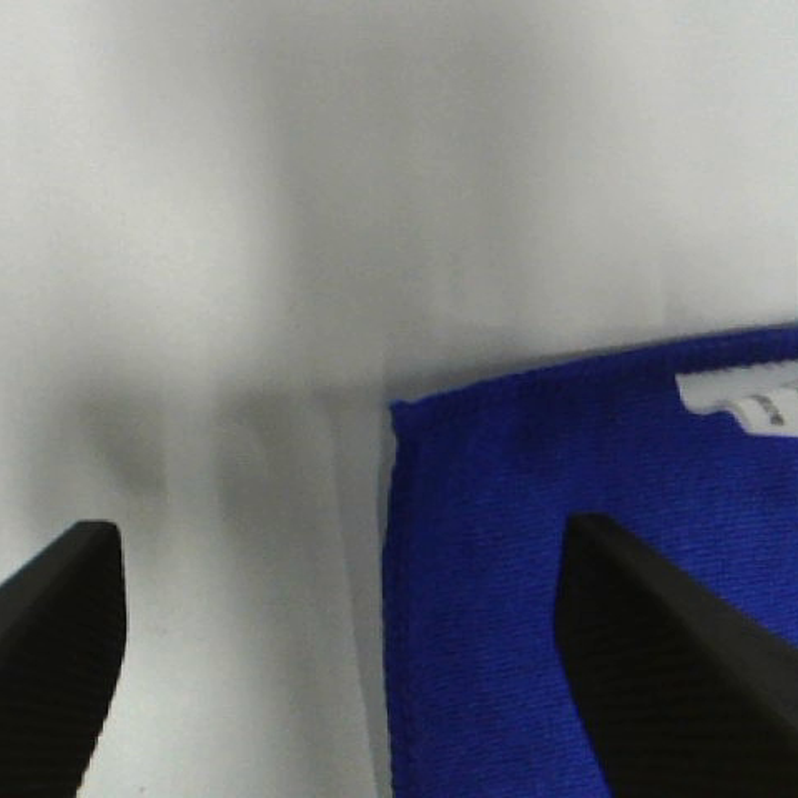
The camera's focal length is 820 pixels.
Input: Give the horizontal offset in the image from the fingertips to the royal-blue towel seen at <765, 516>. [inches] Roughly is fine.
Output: Lining my fingers up with the royal-blue towel seen at <765, 516> takes a sideways move of 3 inches to the right.
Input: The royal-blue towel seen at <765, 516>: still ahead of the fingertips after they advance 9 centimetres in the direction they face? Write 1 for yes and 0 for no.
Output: 0
